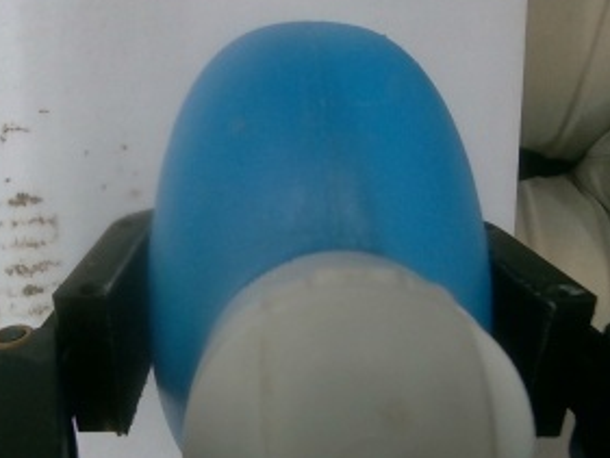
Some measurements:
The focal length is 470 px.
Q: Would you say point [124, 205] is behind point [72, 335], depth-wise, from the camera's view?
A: yes
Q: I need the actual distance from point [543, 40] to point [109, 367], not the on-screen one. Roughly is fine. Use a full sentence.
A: A string stretched from point [543, 40] to point [109, 367] would measure 14 in.
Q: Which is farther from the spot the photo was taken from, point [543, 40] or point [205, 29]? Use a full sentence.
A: For point [543, 40] versus point [205, 29], the deeper object is point [543, 40].
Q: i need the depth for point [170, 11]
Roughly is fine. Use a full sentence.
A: In this image, the depth of point [170, 11] is roughly 8 in.
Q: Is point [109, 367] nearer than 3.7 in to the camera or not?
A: yes
